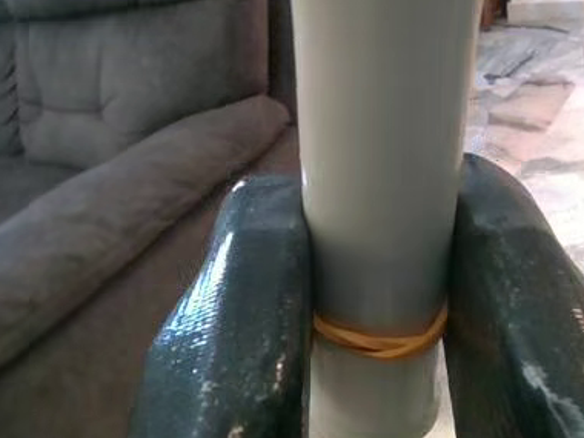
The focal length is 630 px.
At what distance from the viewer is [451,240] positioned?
0.262 ft

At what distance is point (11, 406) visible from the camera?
30.58 inches

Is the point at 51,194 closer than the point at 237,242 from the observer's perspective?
No

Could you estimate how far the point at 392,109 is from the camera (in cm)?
6.9

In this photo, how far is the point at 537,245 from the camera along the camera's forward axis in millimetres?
71

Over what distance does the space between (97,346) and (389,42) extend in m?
0.817

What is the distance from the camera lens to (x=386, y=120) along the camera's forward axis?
70mm

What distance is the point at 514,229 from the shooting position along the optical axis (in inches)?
2.91

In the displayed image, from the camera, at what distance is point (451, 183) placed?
0.075 m

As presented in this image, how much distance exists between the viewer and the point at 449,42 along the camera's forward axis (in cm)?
6.3

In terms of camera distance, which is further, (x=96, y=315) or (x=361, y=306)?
(x=96, y=315)

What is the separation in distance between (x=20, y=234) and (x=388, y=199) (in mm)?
830

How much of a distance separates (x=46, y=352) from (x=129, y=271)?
133 millimetres

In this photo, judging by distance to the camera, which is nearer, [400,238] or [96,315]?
[400,238]

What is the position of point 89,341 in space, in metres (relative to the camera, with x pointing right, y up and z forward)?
(-0.252, -0.152, 0.814)

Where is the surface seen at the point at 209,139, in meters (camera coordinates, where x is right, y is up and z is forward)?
(-0.121, 0.118, 0.918)

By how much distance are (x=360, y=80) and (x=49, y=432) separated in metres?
0.844

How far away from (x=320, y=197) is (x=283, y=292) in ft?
0.051

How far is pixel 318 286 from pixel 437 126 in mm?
27

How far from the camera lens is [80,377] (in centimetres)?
81.5

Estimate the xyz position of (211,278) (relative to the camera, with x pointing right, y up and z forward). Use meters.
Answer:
(-0.009, -0.007, 0.072)
